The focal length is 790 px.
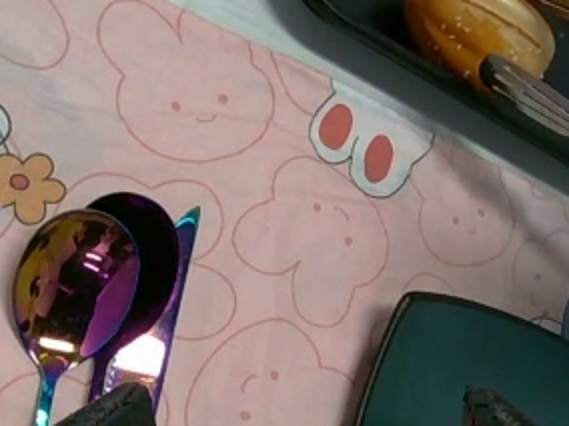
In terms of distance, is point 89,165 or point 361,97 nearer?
point 89,165

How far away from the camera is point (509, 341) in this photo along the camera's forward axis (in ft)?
1.18

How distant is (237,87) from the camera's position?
0.34 metres

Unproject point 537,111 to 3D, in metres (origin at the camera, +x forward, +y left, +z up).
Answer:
(0.356, -0.114, 0.046)

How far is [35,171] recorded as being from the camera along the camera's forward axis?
282 millimetres

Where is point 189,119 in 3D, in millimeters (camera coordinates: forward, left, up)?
(320, 37, 36)

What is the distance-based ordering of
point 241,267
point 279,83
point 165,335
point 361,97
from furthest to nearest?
point 361,97
point 279,83
point 241,267
point 165,335

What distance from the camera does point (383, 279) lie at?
353 mm

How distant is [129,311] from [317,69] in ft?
0.48

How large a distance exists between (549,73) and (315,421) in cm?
26.0

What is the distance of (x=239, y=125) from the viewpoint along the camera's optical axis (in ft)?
1.09

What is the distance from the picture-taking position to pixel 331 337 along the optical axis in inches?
12.93

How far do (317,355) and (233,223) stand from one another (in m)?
0.06

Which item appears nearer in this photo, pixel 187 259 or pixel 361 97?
pixel 187 259

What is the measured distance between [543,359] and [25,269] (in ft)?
0.80

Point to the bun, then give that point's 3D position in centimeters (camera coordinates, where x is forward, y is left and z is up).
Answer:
(479, 23), at (35.9, -8.7, 8.4)

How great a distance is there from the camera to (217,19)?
0.34 metres

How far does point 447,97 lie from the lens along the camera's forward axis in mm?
404
